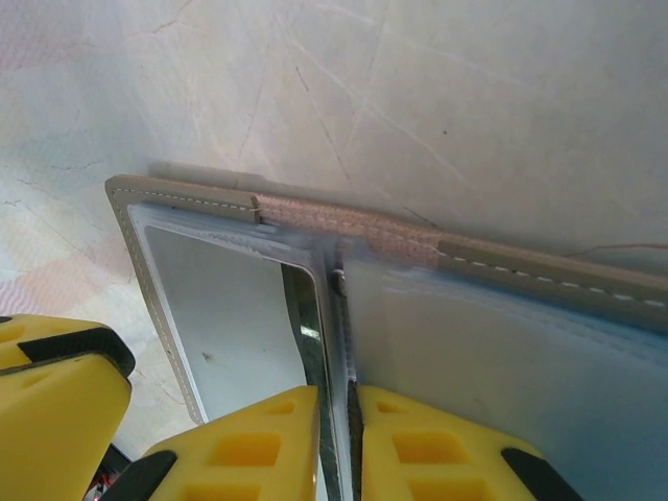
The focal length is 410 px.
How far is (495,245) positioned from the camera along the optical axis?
2.59 inches

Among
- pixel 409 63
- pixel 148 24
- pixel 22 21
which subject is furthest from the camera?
pixel 22 21

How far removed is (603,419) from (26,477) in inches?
4.07

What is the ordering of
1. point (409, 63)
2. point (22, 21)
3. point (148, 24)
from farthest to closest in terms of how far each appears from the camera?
point (22, 21) > point (148, 24) > point (409, 63)

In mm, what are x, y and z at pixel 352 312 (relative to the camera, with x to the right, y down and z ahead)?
(5, 12, 84)

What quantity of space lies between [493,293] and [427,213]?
17 millimetres

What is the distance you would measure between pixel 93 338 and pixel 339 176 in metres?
0.08

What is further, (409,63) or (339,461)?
(339,461)

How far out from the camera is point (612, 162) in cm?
5.2

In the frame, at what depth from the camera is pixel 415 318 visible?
0.07 meters

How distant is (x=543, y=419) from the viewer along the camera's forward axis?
0.07m

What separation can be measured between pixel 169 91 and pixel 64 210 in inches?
4.16

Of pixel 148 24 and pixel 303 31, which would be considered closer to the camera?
pixel 303 31

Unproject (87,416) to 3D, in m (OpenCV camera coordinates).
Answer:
(-0.054, 0.037, 0.091)

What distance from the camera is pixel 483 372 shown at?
70mm

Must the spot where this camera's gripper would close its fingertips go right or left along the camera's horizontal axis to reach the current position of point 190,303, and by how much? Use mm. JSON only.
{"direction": "left", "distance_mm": 40}

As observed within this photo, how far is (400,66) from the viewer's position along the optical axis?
0.205 feet

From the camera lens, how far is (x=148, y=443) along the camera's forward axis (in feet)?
0.89

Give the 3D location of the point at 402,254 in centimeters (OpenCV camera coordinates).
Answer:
(1.4, 0.0, 7.7)

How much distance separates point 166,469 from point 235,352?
2.09 inches

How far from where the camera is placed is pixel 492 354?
0.07m

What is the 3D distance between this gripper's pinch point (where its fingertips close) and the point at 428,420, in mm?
27

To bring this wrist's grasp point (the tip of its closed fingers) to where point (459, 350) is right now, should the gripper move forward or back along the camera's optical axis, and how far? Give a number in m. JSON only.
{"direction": "back", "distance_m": 0.022}

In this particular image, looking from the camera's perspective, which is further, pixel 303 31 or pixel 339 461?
pixel 339 461

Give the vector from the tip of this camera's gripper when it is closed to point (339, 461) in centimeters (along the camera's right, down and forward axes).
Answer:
(0.1, 2.2, 1.7)

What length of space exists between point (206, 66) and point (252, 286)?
0.05m

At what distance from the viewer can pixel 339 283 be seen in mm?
85
